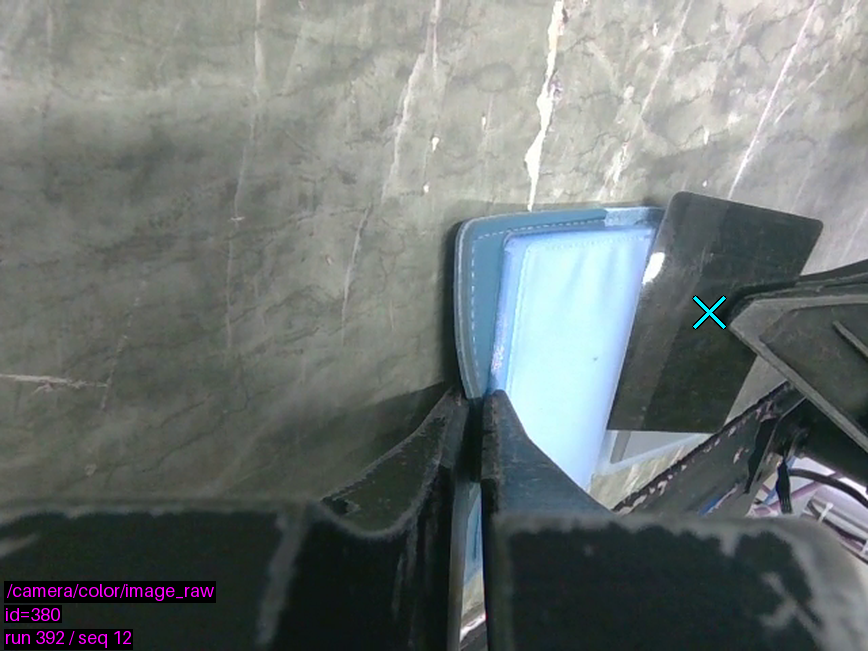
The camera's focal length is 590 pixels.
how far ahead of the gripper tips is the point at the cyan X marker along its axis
4.8 cm.
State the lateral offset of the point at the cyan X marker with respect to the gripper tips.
7.5 cm right.
